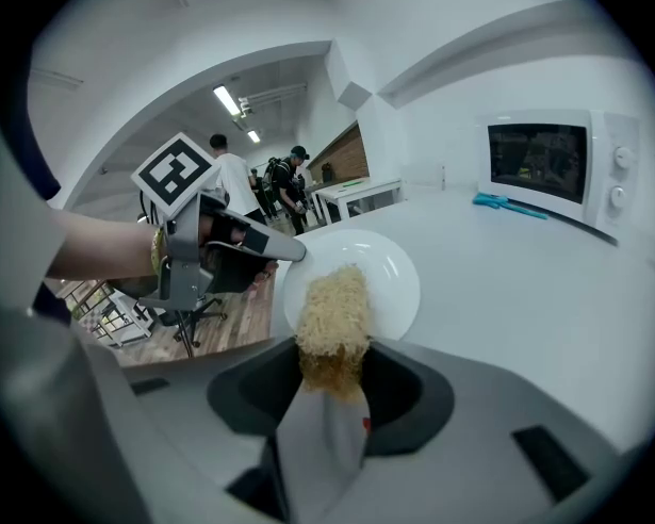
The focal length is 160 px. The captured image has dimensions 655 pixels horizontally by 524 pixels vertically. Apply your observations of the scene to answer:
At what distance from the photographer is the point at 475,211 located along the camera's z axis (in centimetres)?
30.2

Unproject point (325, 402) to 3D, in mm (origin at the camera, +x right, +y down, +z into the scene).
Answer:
(-2, 110, 104)

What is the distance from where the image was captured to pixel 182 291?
0.397 feet

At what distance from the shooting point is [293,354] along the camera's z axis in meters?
0.09

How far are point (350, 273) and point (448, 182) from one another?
1.24m

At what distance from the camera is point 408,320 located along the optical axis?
143 mm

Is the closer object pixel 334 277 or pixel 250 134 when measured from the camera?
pixel 334 277

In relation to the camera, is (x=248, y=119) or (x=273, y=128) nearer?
(x=248, y=119)

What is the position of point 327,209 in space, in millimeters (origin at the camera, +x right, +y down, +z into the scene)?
(0, -580, 1706)

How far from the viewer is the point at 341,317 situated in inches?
3.85

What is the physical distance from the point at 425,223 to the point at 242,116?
4.32 m

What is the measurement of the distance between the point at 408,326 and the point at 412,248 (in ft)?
0.50

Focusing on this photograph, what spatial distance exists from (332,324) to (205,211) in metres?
0.15

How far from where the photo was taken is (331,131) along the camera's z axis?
6.932ft

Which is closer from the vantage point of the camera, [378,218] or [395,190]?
[378,218]

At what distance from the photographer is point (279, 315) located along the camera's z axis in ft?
0.70

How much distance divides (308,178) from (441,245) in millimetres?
5366

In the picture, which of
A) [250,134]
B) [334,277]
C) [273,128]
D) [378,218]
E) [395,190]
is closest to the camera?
[334,277]

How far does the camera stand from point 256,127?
12.178 feet

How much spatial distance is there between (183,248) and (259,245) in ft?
0.23

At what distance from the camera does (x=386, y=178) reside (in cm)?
117.1

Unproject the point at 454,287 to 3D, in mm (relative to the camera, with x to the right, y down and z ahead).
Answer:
(147, 30, 157)

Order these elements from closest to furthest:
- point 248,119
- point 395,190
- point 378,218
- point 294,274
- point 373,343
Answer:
point 373,343 < point 294,274 < point 378,218 < point 395,190 < point 248,119
